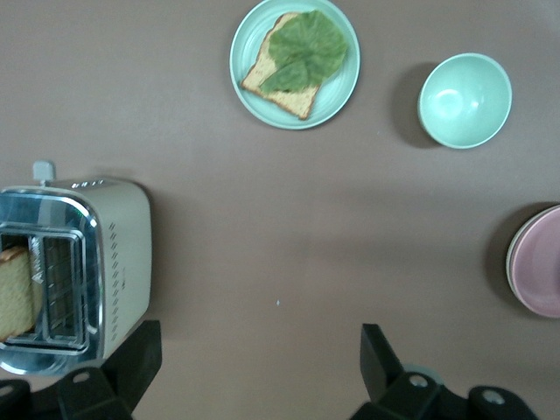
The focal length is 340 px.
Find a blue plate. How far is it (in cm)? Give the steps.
Location: (335, 91)
Opposite edges: (230, 64), (359, 64)
Size in pixels = 359 - 230 = 129 px
Actual size ≈ 19.8 cm
Depth = focal length · actual size / size in pixels = 340 · 19.8 / 129 = 52.2 cm
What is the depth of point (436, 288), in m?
0.601
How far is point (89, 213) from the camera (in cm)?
40.9
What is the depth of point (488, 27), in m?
0.526
